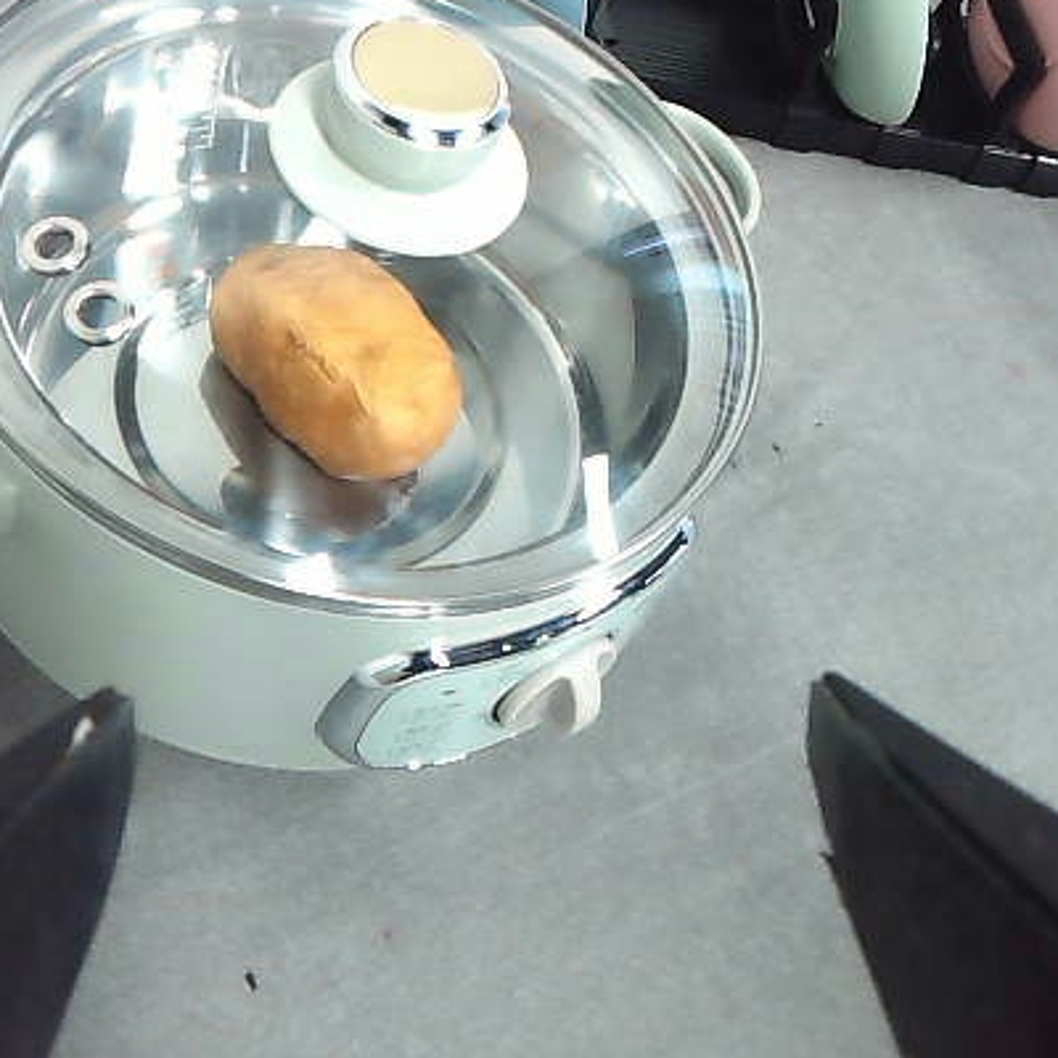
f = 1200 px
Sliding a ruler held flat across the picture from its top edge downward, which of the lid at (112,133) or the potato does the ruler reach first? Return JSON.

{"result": "the lid"}

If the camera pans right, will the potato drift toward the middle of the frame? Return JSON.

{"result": "no"}

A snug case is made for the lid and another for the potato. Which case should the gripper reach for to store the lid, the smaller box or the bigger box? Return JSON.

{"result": "the bigger box"}

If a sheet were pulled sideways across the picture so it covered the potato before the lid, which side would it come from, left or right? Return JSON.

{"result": "right"}

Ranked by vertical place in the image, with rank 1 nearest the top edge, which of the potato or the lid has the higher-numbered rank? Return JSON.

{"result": "the potato"}

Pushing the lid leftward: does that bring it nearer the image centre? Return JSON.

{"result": "no"}

